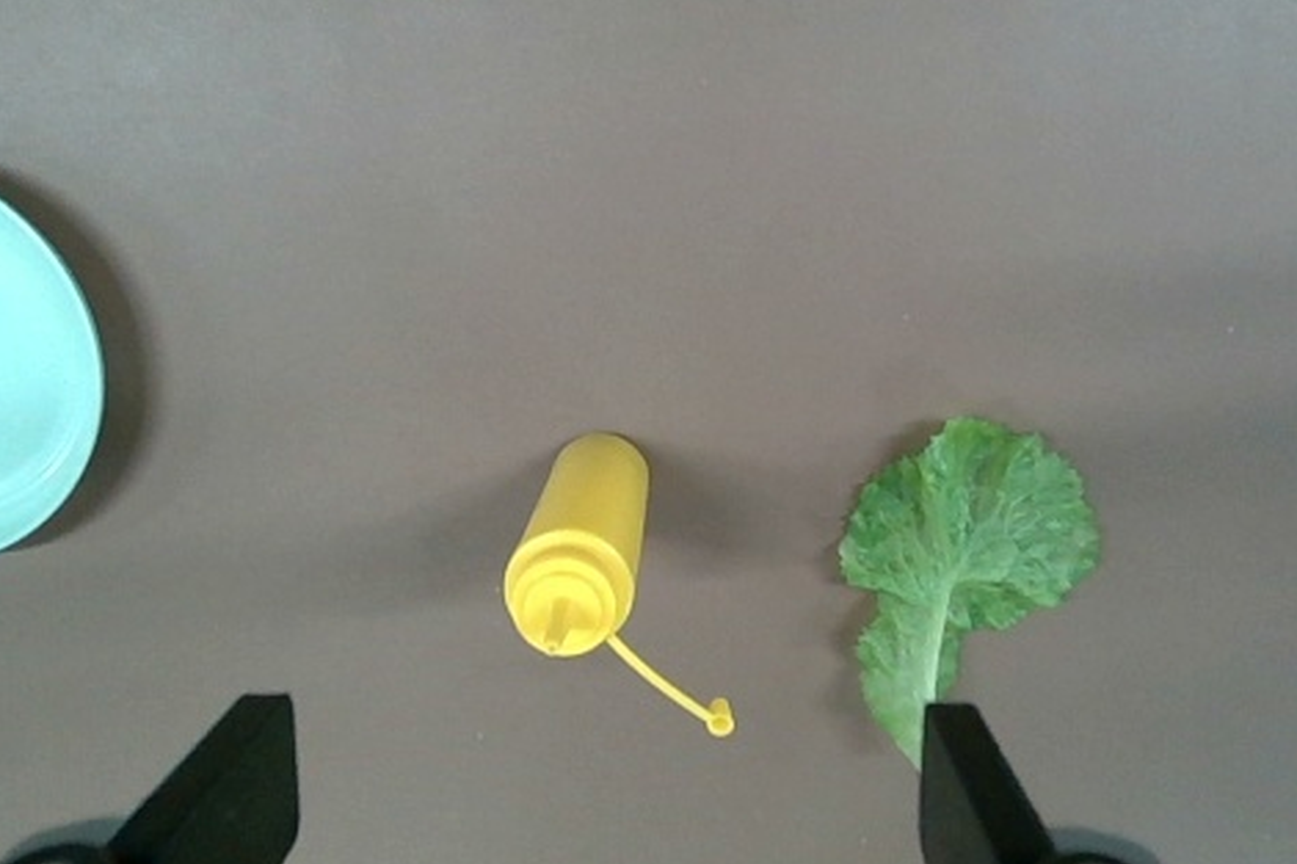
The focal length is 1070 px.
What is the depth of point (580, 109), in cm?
48.8
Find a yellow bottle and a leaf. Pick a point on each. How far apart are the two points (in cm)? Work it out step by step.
Yellow bottle: at (575, 567), depth ≈ 37.9 cm
Leaf: at (972, 534), depth ≈ 50.9 cm
Difference in the image plane ≈ 17.6 cm
Depth difference = 50.9 - 37.9 = 13.0 cm
Total distance = √(difference in the image plane² + depth difference²) = √(17.6² + 13.0²) = 21.9 cm
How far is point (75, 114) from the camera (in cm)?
49.0
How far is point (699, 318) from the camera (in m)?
0.507
